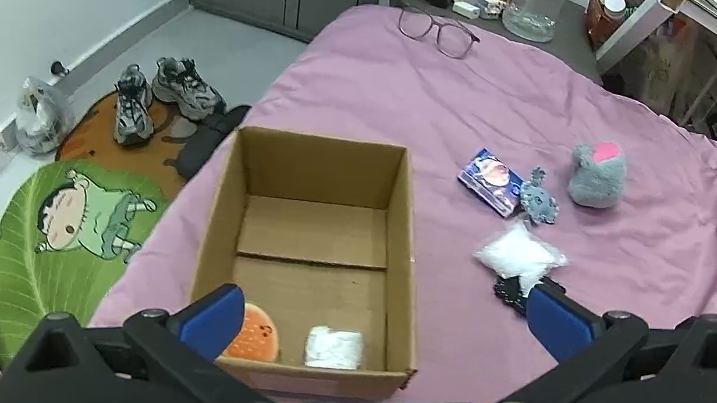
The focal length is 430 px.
How far does the camera sit from the cardboard box seen at x=309, y=225?
[A] 0.59 m [B] 0.41 m
-> B
How broad is the small blue packet seen at x=496, y=186?
[A] 0.02 m [B] 0.04 m [C] 0.07 m
-> C
